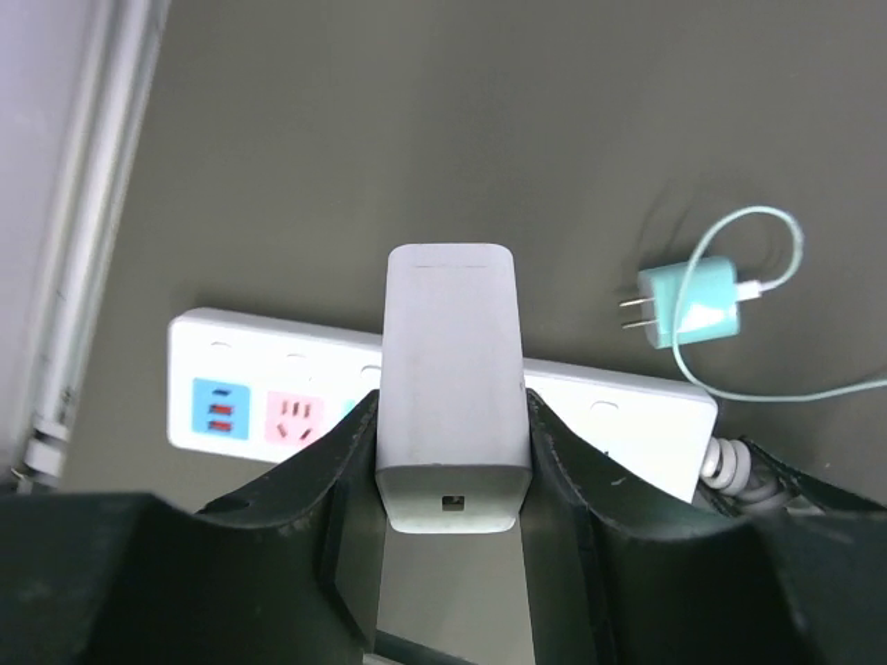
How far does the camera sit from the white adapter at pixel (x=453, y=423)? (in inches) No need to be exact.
4in.

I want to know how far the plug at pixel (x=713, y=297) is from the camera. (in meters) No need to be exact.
0.28m.

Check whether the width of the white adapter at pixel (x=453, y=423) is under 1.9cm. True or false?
False.

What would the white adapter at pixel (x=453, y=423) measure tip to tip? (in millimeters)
70mm.

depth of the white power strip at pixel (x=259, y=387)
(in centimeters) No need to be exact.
30cm.

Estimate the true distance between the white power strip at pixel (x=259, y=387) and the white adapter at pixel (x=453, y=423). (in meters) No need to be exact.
0.22m.

